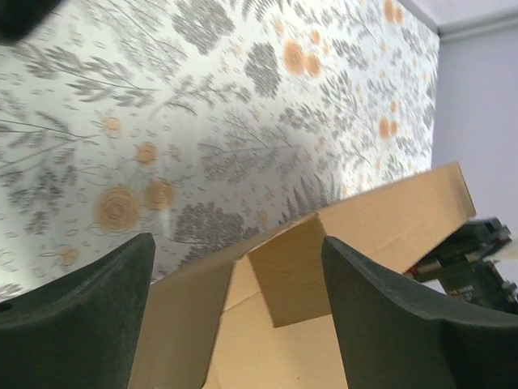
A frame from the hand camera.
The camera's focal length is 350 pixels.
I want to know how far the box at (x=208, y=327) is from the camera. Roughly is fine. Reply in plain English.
About 16 centimetres from the camera.

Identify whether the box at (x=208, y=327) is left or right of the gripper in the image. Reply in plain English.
I'm going with left.

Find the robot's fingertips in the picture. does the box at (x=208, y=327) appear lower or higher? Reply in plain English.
The box at (x=208, y=327) is lower in the picture.

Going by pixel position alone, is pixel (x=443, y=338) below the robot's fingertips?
Yes.

